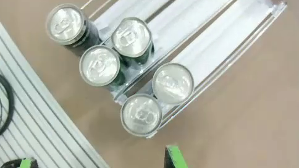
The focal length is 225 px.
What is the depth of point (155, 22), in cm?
39.7
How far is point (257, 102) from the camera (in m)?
0.38
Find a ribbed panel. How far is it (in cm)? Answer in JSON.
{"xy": [14, 109], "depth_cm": 60.0}
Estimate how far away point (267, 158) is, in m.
0.37
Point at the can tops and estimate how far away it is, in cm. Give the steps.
Position in the image: (99, 64)
Edge pixels: (79, 68), (121, 64)
Span in pixels = sqrt((121 - 79)^2 + (68 - 64)^2) = 42 px
True span ≈ 5.4 cm
Depth = focal length * true span / span in pixels = 225 * 5.4 / 42 = 28.9 cm
